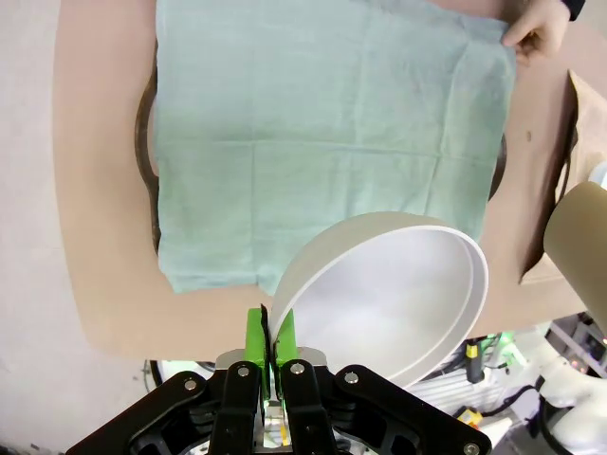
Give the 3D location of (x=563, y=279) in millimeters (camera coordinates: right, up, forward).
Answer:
(552, -92, 555)

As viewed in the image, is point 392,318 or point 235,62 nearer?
point 392,318

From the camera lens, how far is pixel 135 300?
390mm

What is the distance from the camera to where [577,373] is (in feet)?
2.043

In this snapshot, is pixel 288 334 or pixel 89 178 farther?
pixel 89 178

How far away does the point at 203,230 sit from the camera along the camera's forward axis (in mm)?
365

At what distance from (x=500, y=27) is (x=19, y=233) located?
164.3cm

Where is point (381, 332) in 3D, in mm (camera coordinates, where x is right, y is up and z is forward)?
(49, -56, 188)

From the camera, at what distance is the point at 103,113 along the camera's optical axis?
0.301m

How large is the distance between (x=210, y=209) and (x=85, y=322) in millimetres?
239

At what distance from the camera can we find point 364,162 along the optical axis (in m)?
0.374

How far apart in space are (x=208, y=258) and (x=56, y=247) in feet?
3.936

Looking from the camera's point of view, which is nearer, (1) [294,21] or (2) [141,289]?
(1) [294,21]

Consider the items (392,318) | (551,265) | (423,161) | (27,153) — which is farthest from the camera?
(27,153)

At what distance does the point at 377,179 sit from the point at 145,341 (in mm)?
361

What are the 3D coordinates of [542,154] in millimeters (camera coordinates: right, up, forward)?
(379, 123, 424)

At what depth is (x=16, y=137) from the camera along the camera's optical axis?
97.0 centimetres

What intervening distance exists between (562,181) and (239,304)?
1.698 feet

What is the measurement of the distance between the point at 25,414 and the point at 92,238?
7.294 ft

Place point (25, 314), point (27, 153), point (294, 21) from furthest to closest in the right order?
point (25, 314)
point (27, 153)
point (294, 21)

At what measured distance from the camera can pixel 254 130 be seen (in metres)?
0.338

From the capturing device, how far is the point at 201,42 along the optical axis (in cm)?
29.2

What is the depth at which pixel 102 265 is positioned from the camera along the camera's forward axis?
0.365 m
